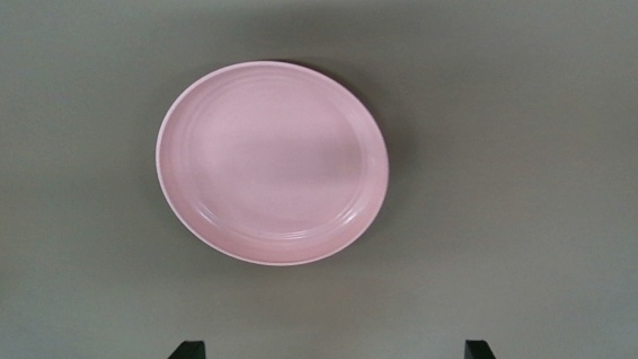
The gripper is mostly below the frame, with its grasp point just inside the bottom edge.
**Question:** remaining gripper advance to the pink plate near (271, 162)? No need to be exact.
**Answer:** ~240mm

**Question:** Could you tell me how far to the left or right the pink plate near (271, 162) is from the fingers? No need to be exact.
**Answer:** 75mm left

**Question:** State the up/down offset of the pink plate near (271, 162) from the gripper's pointing line in the gripper frame. No need to be exact.
**Answer:** 62mm up

